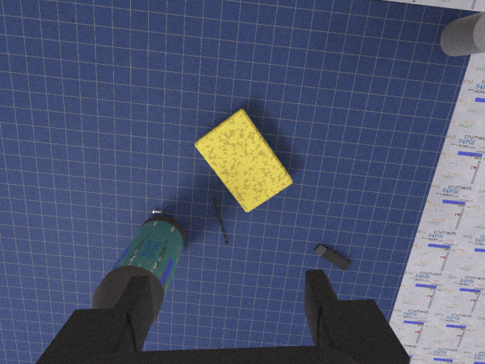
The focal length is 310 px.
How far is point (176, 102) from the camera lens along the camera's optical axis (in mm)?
347

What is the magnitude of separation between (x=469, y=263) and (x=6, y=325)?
1.68 m

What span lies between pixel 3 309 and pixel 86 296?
12.1cm

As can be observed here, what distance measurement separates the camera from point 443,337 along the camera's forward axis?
154.2cm

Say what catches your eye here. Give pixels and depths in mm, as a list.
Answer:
- sponge (244, 160): 338 mm
- cylinder (464, 36): 289 mm
- USB stick (333, 257): 396 mm
- bottle (145, 259): 296 mm
- bolt (160, 211): 384 mm

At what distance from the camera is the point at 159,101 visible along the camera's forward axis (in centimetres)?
34.7

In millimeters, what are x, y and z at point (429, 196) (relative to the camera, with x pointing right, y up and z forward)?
(785, -61, 1317)

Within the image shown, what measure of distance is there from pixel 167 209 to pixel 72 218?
122mm

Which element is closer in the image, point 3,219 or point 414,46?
point 414,46

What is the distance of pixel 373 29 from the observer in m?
0.32

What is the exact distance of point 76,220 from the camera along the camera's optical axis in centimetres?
39.2

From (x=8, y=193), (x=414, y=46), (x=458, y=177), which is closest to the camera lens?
(x=414, y=46)

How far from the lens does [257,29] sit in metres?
0.32

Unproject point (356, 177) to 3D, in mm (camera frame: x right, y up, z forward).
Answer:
(135, 5, 372)

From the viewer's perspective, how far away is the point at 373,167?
1.206ft

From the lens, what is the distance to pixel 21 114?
1.158ft

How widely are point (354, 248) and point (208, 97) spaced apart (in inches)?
10.21

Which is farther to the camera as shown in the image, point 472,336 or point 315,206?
point 472,336
